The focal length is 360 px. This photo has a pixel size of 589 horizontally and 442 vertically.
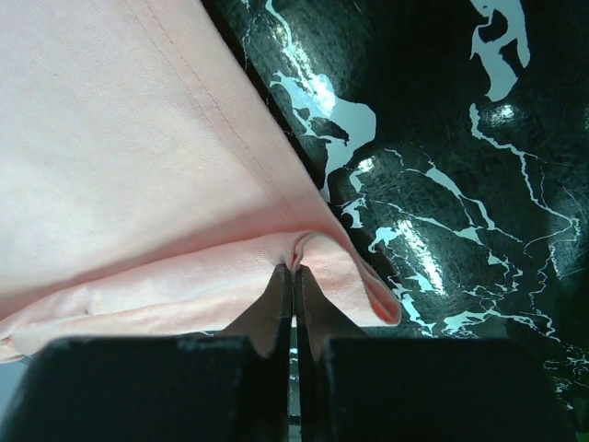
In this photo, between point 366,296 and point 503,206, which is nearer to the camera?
point 503,206

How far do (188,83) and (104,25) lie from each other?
32mm

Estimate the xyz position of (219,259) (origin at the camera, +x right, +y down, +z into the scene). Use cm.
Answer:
(-4.0, 1.7, 18.3)

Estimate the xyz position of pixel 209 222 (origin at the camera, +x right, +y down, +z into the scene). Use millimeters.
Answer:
(-45, -1, 183)

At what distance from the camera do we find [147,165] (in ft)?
0.541

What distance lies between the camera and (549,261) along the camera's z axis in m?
0.149

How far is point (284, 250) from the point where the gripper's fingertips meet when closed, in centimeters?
1.1

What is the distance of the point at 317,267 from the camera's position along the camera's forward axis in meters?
0.162

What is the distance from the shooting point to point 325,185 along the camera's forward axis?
0.492ft

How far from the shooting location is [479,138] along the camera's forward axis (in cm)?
11.7

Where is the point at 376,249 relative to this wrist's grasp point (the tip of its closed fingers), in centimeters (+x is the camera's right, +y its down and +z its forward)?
(3.9, -0.8, 2.3)

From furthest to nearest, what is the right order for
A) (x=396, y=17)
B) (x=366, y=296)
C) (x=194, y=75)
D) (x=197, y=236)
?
(x=197, y=236) → (x=366, y=296) → (x=194, y=75) → (x=396, y=17)

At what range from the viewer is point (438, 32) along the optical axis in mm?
97

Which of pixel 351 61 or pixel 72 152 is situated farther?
pixel 72 152

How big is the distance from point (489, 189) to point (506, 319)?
93mm

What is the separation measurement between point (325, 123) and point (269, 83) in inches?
0.94

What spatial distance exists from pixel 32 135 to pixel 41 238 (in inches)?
4.27

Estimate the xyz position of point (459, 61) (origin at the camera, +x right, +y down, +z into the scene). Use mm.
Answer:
(46, -46, 101)

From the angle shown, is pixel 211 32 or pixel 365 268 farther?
pixel 365 268

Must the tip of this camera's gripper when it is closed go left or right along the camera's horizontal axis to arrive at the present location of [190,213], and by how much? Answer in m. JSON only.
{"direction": "left", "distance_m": 0.052}

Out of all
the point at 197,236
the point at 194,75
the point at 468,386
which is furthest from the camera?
the point at 197,236

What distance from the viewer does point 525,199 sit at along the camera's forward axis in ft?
0.427

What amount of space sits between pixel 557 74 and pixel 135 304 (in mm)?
247

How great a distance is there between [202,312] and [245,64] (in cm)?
16.2

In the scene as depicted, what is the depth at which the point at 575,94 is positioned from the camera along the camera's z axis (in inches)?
3.94

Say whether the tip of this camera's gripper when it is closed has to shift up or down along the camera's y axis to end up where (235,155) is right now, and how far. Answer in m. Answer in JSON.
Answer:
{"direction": "up", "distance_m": 0.048}

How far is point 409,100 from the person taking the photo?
0.114 metres
